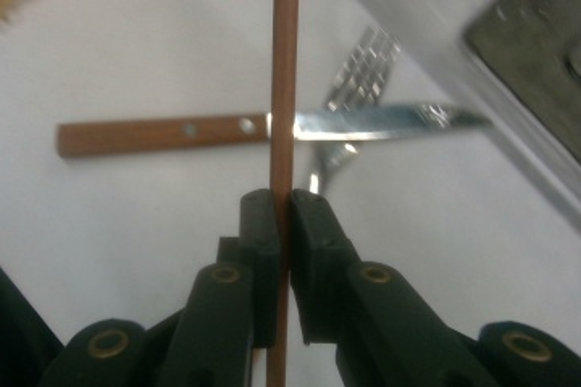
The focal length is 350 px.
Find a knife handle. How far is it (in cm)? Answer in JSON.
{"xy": [87, 139], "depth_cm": 15.9}
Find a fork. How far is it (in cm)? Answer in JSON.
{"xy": [355, 92], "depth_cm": 17.3}
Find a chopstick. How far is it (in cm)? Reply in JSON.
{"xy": [284, 55], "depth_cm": 8.4}
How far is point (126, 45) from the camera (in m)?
0.174
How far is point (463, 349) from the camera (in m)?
0.049
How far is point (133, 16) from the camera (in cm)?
17.5
